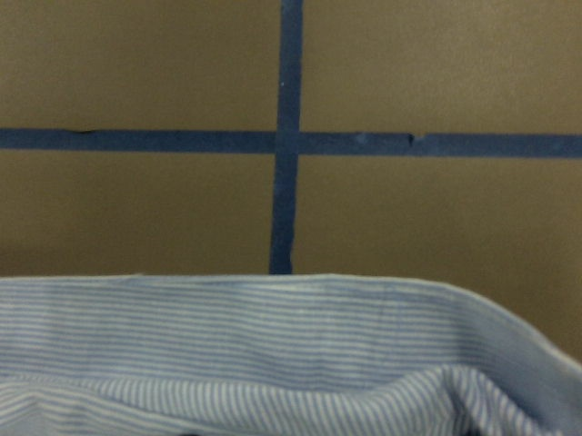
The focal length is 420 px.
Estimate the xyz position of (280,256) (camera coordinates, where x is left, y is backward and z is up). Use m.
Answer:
(0.005, -0.174, -0.017)

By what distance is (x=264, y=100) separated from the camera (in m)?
0.181

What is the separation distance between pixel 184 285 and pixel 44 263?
0.067 m

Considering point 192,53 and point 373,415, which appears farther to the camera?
point 192,53

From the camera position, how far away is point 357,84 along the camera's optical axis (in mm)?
178

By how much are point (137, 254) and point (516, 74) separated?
6.88 inches

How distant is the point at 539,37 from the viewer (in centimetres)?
17.2

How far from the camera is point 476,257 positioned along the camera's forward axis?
0.545 feet

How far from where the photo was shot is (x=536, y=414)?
0.510ft

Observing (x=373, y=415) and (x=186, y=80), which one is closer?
(x=373, y=415)

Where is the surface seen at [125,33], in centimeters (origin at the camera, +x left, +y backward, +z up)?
(7.6, -19.1, 8.4)

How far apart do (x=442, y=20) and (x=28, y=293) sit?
0.683 ft

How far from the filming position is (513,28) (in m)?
0.174

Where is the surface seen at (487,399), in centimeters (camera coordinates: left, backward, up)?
(-7.5, -16.1, -7.0)

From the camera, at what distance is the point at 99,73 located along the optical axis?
0.626 feet

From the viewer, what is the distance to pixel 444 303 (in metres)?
0.168

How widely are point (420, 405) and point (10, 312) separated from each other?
0.557 ft

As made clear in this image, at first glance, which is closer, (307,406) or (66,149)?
(307,406)

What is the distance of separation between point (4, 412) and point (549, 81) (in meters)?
0.254

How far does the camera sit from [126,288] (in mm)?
172

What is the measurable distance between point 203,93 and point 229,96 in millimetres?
12
